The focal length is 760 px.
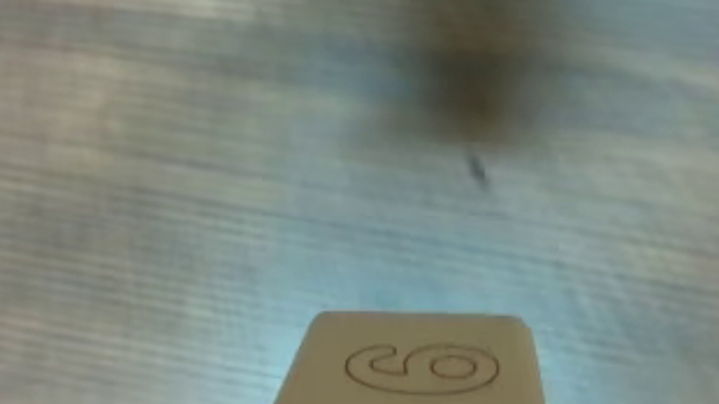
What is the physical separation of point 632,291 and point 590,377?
0.022m

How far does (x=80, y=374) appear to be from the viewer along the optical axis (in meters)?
0.184

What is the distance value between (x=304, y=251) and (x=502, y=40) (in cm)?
6.1

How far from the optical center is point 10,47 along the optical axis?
16.1cm

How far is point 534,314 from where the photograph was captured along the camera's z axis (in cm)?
16.0

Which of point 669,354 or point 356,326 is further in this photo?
point 669,354

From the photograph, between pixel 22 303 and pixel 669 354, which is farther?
pixel 22 303

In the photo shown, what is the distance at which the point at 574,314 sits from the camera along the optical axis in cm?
15.8

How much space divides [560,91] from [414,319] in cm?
6.5

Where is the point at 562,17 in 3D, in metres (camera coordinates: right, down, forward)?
(0.039, -0.035, 0.140)

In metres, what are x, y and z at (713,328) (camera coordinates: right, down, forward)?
(0.074, 0.027, 0.154)

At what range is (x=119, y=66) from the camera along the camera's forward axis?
158 millimetres

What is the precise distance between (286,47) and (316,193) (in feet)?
0.101

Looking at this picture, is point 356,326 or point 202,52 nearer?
point 356,326

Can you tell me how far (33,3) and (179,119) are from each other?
0.038 metres

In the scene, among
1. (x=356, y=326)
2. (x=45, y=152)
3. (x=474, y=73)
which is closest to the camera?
(x=356, y=326)

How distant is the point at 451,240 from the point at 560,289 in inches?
0.99

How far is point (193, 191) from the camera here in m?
0.164

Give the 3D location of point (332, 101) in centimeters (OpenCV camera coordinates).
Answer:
(-0.5, -2.0, 15.3)

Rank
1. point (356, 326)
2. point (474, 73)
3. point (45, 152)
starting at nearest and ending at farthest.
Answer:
point (356, 326)
point (474, 73)
point (45, 152)

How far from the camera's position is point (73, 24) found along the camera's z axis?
157mm

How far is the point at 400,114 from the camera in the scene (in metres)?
0.151

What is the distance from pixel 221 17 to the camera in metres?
0.151
